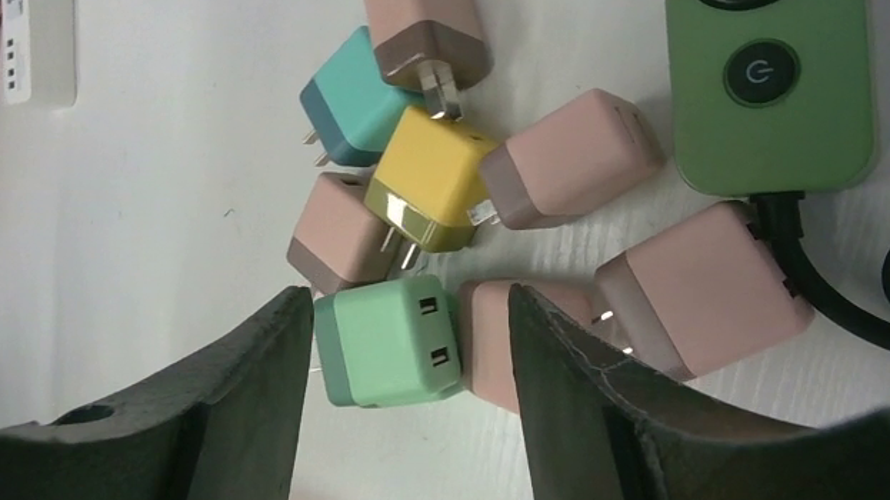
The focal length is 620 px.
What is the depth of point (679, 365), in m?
0.174
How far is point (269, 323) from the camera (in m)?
0.114
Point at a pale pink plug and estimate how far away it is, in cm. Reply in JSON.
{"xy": [705, 306], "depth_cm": 16.8}
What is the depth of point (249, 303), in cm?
33.8
